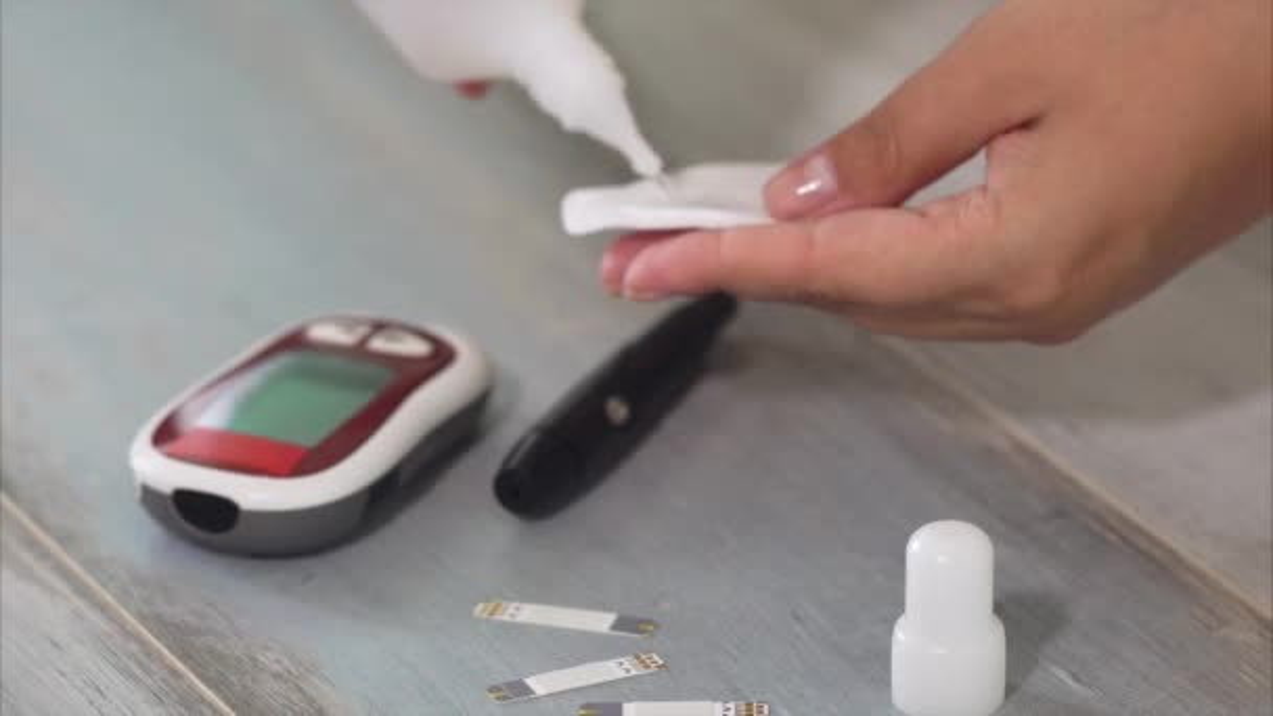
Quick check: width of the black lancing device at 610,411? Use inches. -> Roughly 0.7 in.
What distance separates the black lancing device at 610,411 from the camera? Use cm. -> Roughly 58.6 cm.
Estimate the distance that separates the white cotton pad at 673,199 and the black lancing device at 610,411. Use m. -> Straight line: 0.050 m.
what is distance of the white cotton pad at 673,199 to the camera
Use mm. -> Looks like 572 mm.
